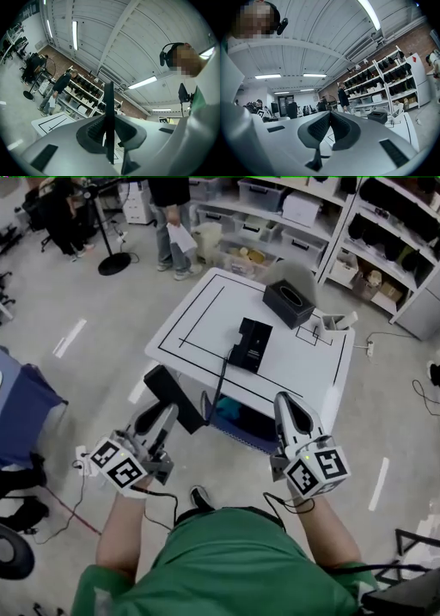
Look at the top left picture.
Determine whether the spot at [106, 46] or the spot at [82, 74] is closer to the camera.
The spot at [106, 46] is the nearer one.
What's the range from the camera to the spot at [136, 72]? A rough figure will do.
About 1.9 meters.
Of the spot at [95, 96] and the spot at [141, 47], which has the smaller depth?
Going with the spot at [141, 47].
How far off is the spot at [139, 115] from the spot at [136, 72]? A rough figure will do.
Straight line: 3.8 meters.
